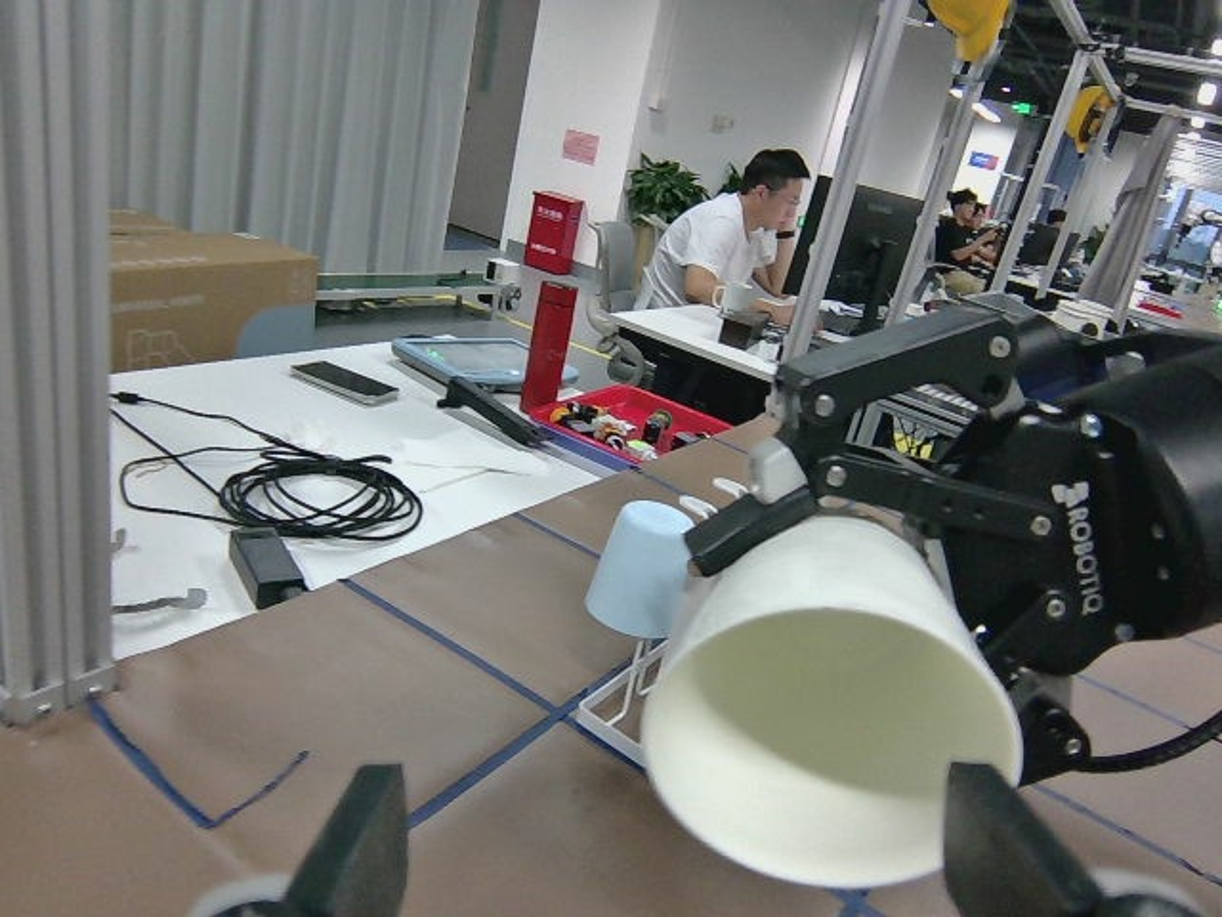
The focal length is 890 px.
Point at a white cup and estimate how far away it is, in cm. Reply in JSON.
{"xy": [825, 686], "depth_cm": 21.3}
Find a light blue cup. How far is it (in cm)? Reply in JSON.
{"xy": [634, 597], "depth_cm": 64.4}
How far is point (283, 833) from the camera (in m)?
0.518
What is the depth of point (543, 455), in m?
1.333
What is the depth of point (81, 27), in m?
0.422
